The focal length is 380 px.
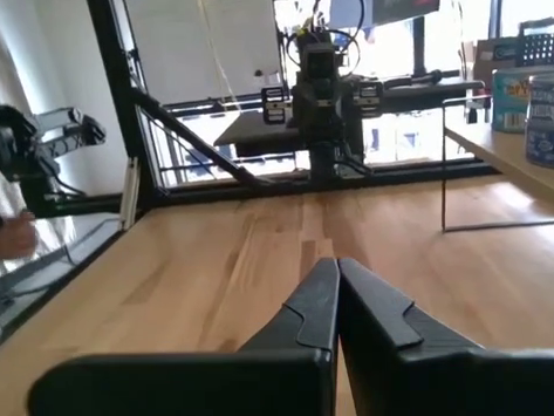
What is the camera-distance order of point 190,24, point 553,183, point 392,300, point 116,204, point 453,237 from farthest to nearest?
point 190,24, point 116,204, point 453,237, point 553,183, point 392,300

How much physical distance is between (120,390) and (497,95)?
48.2 centimetres

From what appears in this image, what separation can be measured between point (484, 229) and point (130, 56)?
705mm

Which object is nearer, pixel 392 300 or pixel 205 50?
pixel 392 300

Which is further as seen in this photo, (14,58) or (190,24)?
(190,24)

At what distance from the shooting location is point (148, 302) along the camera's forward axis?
0.457 metres

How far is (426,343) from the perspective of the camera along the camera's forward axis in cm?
5.9

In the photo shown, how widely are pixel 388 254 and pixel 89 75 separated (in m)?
3.113

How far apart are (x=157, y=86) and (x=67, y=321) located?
3424mm

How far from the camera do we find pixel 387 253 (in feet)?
1.592

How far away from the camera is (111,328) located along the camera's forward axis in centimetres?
41.9

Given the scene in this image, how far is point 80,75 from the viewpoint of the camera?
2.968 meters

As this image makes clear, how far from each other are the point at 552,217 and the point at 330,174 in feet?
1.253

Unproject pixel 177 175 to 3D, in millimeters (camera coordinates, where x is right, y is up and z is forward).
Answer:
(-213, 71, 842)

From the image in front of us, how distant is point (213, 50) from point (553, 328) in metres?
3.500

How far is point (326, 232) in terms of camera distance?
57.1 cm

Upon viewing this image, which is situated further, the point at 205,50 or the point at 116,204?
the point at 205,50

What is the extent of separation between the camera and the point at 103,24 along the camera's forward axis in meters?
0.708

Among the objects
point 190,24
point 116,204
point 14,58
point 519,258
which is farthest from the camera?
point 190,24

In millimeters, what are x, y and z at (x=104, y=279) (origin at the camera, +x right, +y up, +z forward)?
(-230, -96, 528)

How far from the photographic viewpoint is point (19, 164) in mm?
791

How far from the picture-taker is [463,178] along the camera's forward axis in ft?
2.359

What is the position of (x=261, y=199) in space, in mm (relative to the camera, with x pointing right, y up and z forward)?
(-28, 16, 758)
